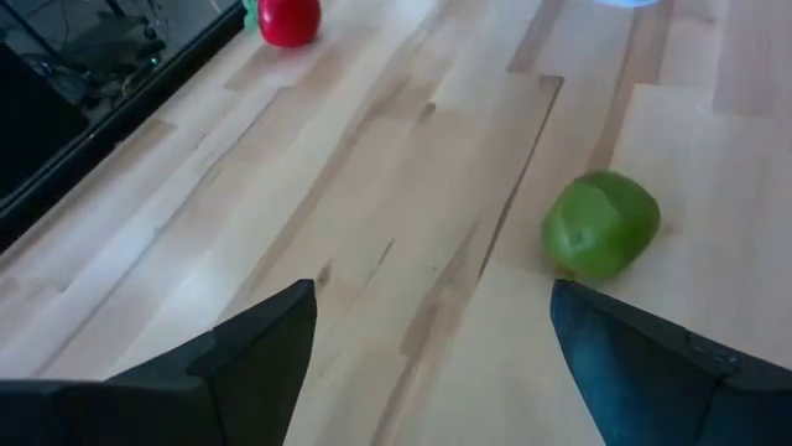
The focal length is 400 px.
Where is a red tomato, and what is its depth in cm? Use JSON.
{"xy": [290, 17], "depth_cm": 36.1}
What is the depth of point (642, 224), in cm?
16.8
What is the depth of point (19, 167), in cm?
192.0
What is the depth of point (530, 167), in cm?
24.2
